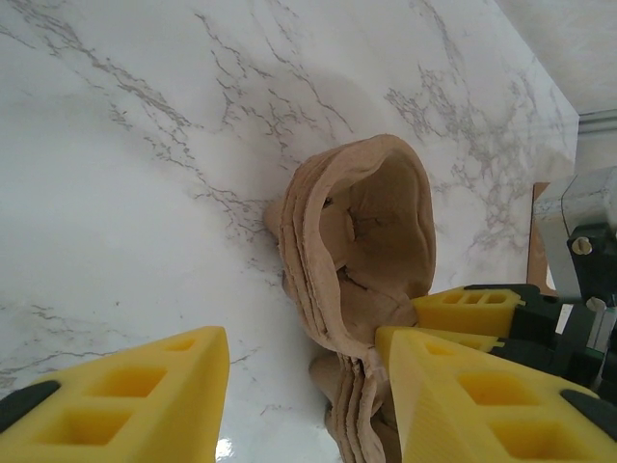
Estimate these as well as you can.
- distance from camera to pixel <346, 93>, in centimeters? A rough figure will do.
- Approx. 26 cm
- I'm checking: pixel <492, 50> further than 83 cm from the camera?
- No
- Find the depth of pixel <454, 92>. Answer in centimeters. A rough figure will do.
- Approx. 36 cm
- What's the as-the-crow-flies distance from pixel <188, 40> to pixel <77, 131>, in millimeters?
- Approx. 69 mm
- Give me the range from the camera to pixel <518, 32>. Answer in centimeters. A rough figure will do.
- Approx. 47 cm
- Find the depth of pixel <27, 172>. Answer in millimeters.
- Approx. 141 mm
